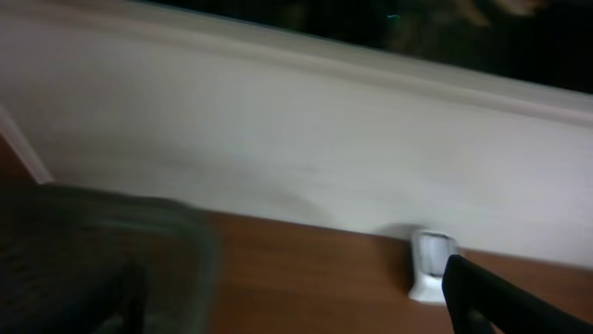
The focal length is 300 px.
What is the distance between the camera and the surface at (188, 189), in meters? Approx. 0.618 meters
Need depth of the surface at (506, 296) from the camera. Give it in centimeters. Approx. 6.9 centimeters
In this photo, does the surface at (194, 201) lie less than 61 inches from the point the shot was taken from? Yep
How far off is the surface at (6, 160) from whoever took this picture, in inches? Approx. 20.0 inches
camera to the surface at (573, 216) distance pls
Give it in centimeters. Approx. 60.5 centimeters
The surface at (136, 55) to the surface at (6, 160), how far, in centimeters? Approx. 31.9 centimeters
